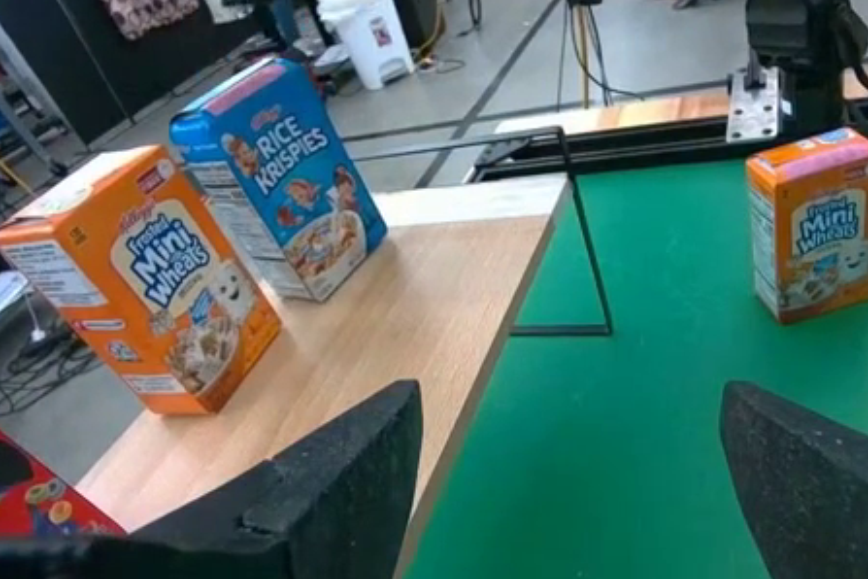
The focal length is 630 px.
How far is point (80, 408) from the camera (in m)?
2.19
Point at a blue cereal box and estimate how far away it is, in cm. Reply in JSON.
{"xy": [267, 158], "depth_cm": 35.2}
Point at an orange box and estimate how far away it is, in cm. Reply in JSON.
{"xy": [115, 243], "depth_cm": 28.0}
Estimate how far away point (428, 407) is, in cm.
28.9
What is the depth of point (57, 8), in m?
4.55
